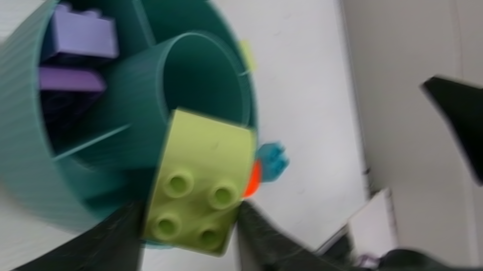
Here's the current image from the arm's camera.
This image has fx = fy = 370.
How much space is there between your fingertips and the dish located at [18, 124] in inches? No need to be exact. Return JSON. {"estimate_in": 3}
